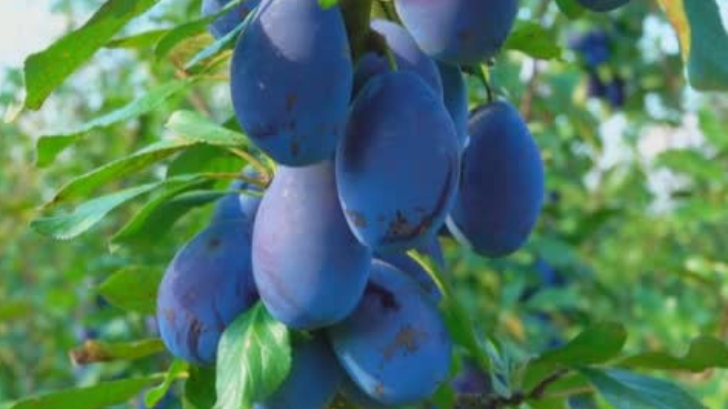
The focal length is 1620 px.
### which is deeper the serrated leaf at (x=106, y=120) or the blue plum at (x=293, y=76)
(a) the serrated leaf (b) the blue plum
(a) the serrated leaf

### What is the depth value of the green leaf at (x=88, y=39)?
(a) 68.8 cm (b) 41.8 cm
(b) 41.8 cm

